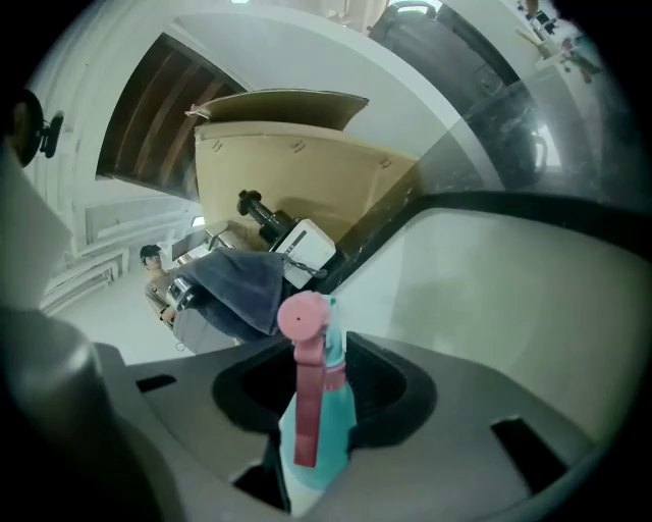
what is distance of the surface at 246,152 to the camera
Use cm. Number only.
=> 18.1
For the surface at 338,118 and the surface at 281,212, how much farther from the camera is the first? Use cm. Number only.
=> 6.2
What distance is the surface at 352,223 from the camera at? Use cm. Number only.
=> 25.0
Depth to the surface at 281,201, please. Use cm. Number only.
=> 22.3
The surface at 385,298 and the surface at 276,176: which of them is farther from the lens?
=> surface at 276,176
